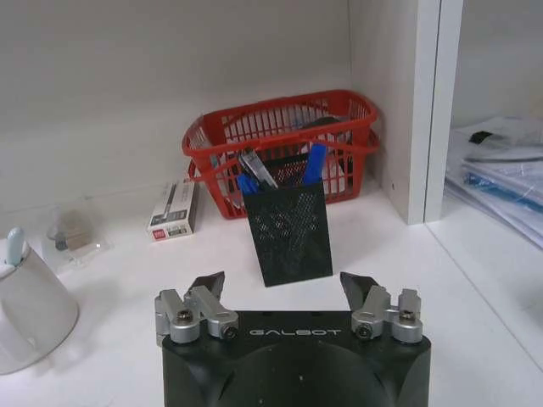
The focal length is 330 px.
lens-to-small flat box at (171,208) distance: 45 cm
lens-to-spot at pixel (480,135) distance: 46 cm
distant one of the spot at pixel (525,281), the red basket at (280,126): the red basket at (280,126)
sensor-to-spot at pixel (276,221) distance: 29 cm
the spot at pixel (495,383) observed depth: 22 cm
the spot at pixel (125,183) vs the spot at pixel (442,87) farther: the spot at pixel (125,183)
